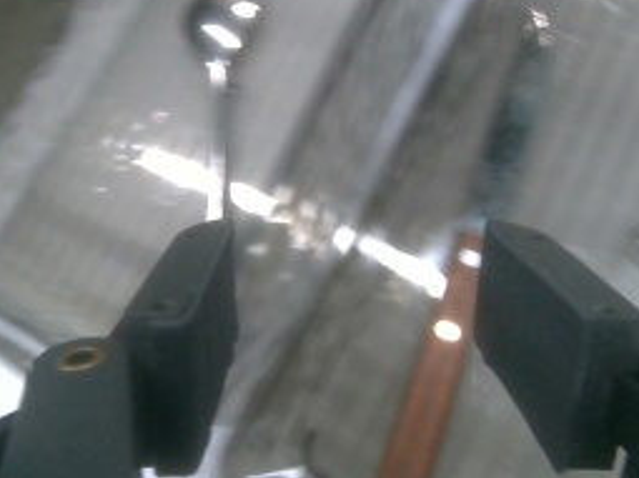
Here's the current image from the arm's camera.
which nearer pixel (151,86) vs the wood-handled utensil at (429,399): The wood-handled utensil at (429,399).
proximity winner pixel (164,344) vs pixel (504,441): Pixel (164,344).
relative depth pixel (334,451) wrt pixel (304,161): -4 centimeters.
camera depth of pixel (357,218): 22 centimeters.
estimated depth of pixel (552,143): 21 centimeters.
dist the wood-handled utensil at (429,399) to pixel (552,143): 11 centimeters.
